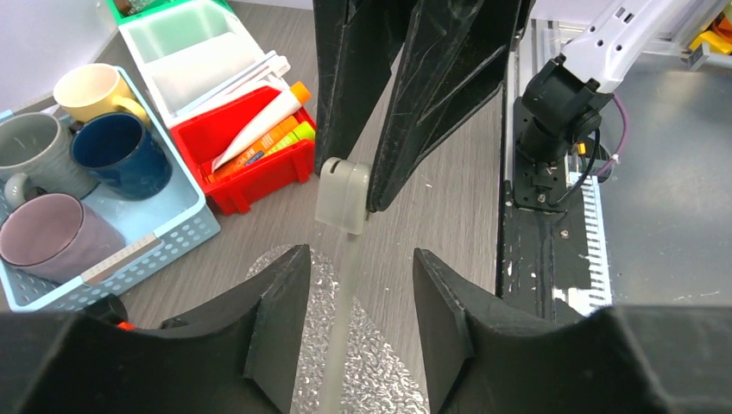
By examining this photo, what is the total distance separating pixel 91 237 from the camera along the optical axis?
409mm

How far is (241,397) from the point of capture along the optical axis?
0.069m

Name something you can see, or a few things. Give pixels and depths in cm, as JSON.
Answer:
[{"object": "blue basket", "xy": [186, 228], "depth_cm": 43.4}, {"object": "red bin", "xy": [259, 186], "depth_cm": 48.7}]

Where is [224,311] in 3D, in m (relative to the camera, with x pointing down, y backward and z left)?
(0.022, -0.080, 0.030)

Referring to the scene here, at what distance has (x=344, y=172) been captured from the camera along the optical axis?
145mm

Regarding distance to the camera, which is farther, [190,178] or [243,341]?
[190,178]

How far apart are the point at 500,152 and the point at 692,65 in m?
0.404

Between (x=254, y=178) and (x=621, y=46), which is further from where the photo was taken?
(x=254, y=178)

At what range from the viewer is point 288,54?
0.655 metres

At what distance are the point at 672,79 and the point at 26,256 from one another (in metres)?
0.942

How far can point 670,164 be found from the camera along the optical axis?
0.534 meters

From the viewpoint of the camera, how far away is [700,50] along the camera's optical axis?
2.057 ft

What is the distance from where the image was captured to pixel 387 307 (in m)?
0.441

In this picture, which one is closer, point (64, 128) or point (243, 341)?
point (243, 341)

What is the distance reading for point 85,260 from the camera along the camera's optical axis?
0.411m

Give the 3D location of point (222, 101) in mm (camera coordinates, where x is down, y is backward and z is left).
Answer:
(-143, -498, 193)

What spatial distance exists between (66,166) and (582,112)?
62.6 centimetres

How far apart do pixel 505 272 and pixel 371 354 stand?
0.628 ft
